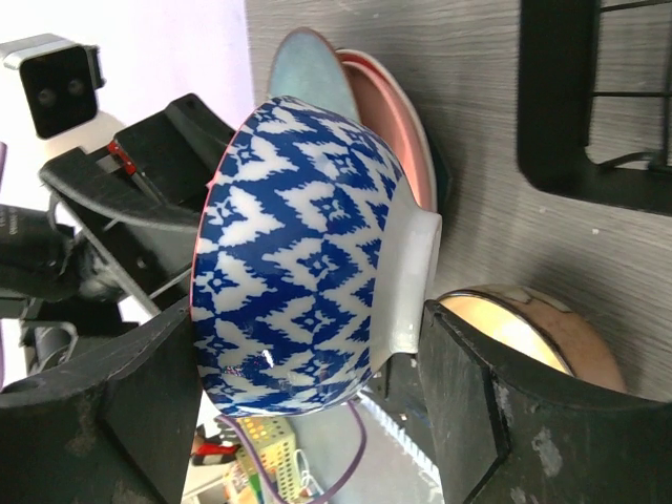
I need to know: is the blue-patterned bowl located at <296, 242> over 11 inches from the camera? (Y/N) N
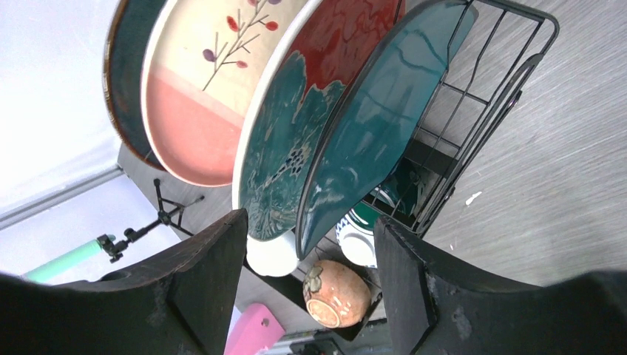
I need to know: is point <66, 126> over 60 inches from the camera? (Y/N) N
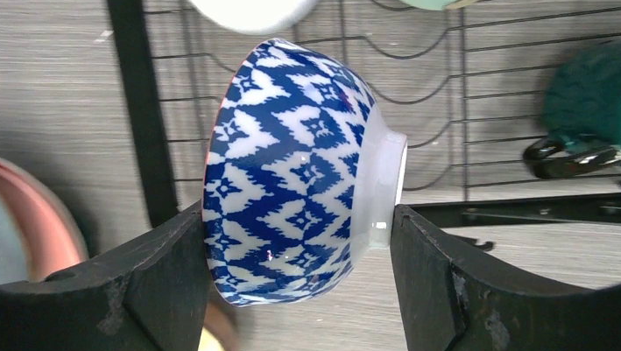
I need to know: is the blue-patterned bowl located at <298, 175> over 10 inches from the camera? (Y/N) N
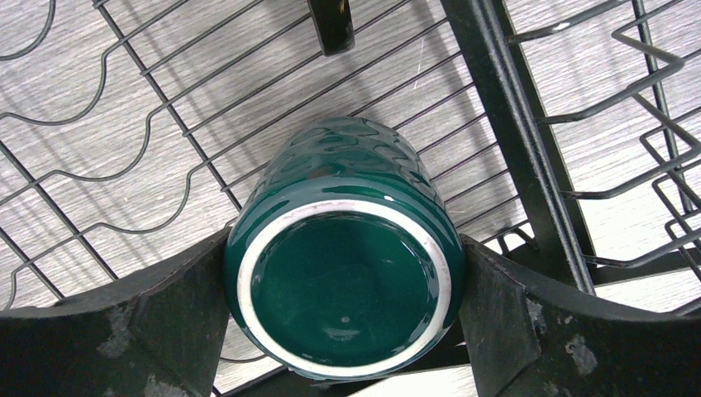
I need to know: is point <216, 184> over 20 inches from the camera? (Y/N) N
